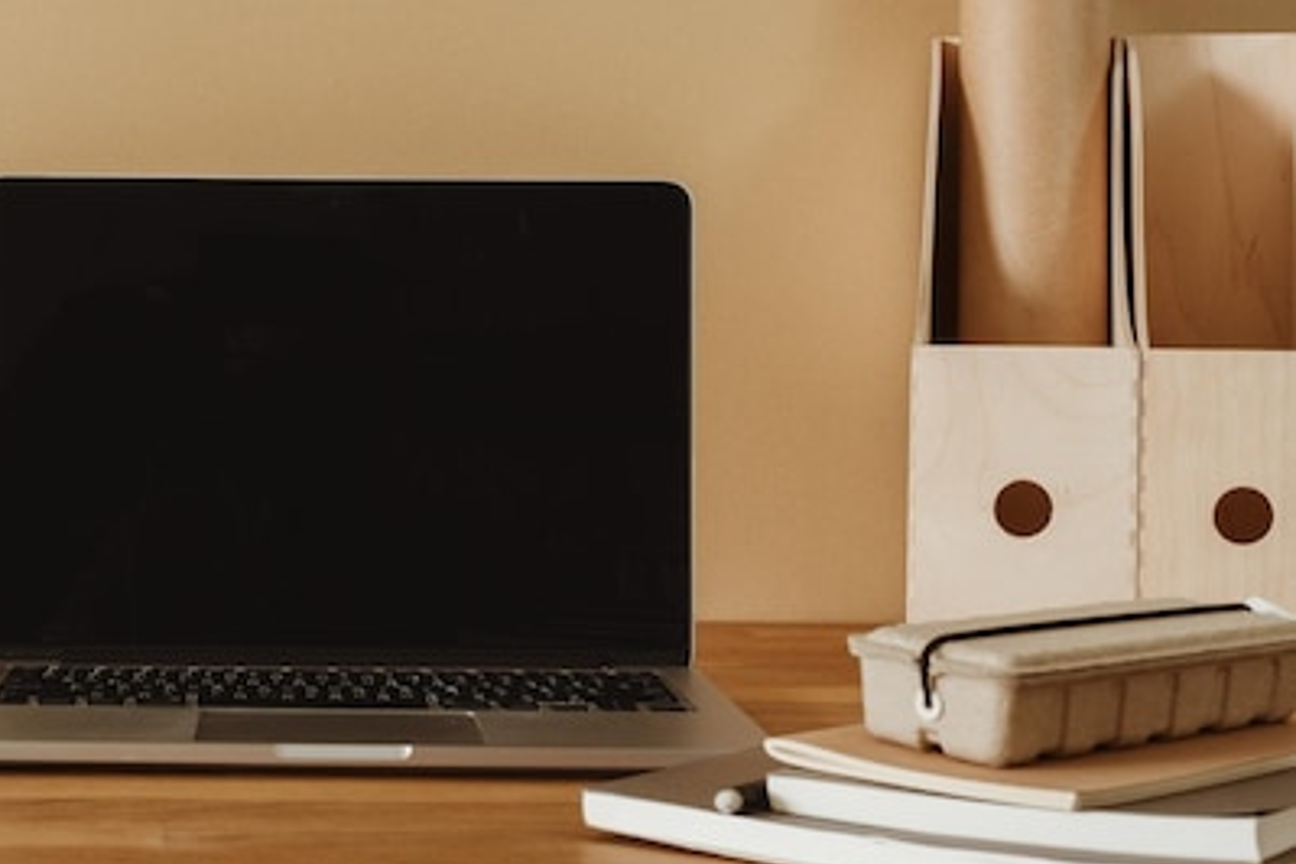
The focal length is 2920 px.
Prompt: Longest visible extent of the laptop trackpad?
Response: 0.11 meters

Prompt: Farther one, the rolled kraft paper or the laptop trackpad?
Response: the rolled kraft paper

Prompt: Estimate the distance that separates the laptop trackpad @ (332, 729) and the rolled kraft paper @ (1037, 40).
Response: 0.47 meters

